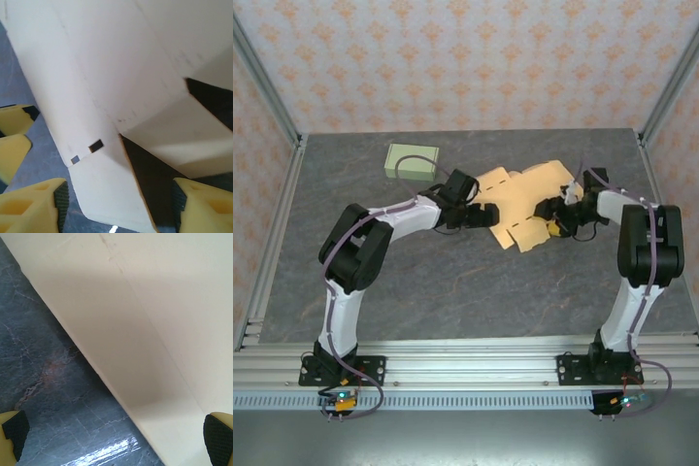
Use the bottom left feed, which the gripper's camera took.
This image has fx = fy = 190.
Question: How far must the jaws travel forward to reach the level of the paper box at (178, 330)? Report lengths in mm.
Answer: The paper box at (178, 330): 61 millimeters.

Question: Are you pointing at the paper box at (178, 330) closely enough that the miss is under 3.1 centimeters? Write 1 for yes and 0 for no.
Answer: 0

